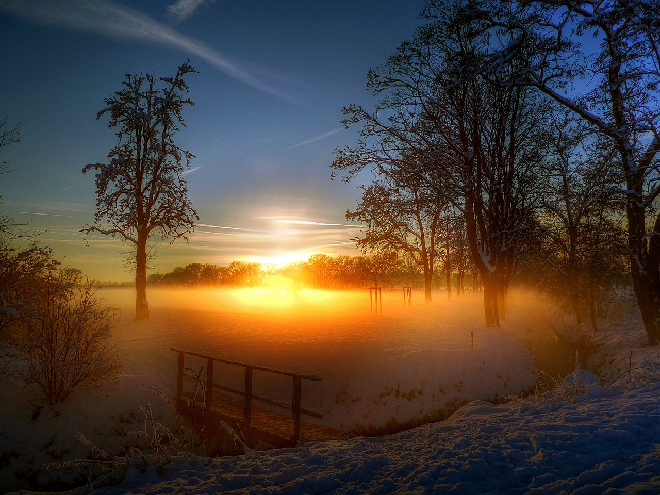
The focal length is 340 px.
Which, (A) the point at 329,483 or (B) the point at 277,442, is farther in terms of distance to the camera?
(B) the point at 277,442

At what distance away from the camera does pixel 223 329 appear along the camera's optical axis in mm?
19562

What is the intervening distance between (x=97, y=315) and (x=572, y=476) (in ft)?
36.9

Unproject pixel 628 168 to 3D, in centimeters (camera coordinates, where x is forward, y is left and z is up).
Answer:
(1118, -986, 260)

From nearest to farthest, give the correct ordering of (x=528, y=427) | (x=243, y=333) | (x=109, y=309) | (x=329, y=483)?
(x=329, y=483) → (x=528, y=427) → (x=109, y=309) → (x=243, y=333)

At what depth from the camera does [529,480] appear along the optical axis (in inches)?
168

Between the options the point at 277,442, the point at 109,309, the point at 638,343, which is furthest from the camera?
the point at 638,343

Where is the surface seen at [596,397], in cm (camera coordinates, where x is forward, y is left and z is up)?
(720, -567, -318)

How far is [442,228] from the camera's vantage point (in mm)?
20594

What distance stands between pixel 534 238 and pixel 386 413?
47.2 ft

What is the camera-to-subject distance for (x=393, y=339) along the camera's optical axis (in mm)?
15914

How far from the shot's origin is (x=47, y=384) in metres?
8.92

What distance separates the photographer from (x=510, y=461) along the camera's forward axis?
4742 millimetres

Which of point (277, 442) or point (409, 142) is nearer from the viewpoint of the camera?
point (277, 442)

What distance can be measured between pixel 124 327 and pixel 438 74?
20328 millimetres

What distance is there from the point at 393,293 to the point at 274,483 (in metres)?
73.2

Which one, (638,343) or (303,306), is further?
(303,306)

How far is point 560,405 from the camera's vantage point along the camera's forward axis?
688 centimetres

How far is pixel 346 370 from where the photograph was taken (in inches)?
477

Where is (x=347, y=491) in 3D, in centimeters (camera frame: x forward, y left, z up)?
(437, -23, -314)

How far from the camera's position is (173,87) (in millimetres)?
19203

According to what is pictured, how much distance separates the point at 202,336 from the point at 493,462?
15.6 meters

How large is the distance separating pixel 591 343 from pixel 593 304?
219cm
